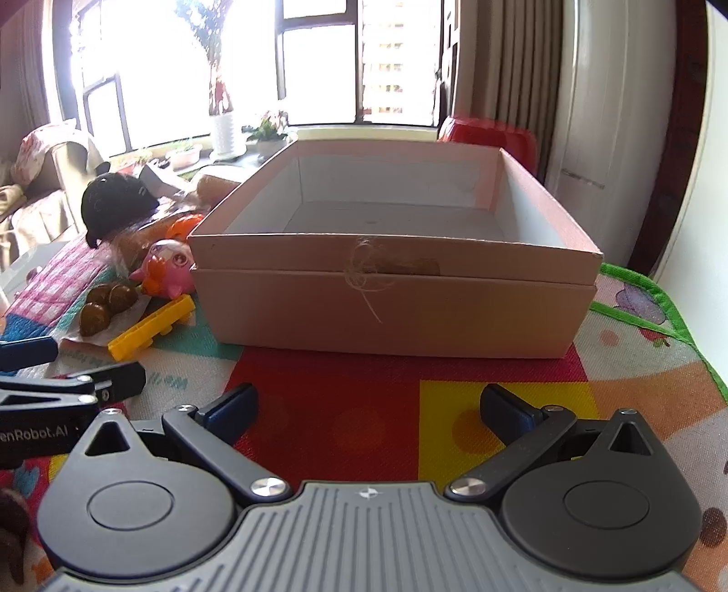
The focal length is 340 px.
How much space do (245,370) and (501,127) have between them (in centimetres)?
81.9

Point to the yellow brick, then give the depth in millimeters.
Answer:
(153, 326), 170 millimeters

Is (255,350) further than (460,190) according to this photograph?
No

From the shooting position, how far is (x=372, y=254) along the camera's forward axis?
0.135 meters

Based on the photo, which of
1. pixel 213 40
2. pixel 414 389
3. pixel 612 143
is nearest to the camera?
pixel 414 389

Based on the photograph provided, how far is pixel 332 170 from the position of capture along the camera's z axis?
29.7cm

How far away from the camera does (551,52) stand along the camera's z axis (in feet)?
2.261

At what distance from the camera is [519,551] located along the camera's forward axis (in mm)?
39

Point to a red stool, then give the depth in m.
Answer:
(487,135), 0.678 m

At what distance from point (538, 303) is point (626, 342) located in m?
0.096

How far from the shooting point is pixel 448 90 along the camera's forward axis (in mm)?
1254

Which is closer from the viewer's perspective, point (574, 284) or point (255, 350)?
point (574, 284)

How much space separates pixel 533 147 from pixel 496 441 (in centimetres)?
78.8

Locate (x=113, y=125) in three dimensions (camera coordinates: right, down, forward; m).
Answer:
(-2.972, -2.121, 2.664)

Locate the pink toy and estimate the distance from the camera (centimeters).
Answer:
[166, 269], 18.3 centimeters

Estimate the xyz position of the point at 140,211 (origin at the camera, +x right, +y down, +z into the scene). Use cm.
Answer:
(-20.4, -8.7, 24.4)

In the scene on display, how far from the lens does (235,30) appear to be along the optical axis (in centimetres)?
205.8

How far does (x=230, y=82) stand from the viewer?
222.2 centimetres

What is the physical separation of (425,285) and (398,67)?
9.614ft

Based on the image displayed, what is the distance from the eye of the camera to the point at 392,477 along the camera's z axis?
0.123m
